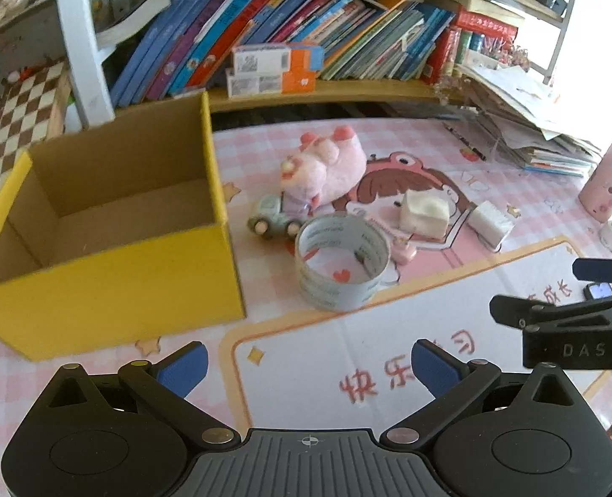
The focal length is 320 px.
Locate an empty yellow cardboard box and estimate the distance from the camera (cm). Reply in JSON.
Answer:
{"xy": [112, 288], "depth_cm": 18.3}

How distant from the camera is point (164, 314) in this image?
225 mm

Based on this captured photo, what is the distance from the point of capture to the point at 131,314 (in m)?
0.211

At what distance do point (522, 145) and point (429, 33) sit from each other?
0.295 meters

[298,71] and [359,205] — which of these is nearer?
[359,205]

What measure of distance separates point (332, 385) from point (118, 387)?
188 mm

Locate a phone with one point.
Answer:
(600, 290)

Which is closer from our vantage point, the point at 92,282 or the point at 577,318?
the point at 577,318

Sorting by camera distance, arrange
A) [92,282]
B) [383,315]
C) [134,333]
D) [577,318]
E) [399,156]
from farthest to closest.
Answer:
[399,156], [383,315], [134,333], [92,282], [577,318]

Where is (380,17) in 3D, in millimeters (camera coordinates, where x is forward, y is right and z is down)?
(448, 132, -421)

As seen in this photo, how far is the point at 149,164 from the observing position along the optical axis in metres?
0.341

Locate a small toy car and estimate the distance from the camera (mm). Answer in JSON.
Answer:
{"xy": [270, 223], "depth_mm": 291}

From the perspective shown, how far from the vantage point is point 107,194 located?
34.8 cm

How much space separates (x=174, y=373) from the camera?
10.3cm

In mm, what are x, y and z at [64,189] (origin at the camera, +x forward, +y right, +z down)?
(312, -308, -81)

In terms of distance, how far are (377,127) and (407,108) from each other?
23.9 centimetres

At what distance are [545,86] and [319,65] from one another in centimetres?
56.8

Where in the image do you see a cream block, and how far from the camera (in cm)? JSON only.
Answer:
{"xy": [425, 214], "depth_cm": 32.8}

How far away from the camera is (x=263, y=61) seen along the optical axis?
16.90 inches

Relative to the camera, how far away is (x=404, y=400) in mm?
228

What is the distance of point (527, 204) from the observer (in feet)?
1.354

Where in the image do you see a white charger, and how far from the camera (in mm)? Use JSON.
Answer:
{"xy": [492, 225], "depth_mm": 333}

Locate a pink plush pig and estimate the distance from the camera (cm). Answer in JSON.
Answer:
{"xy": [325, 168], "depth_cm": 32.3}
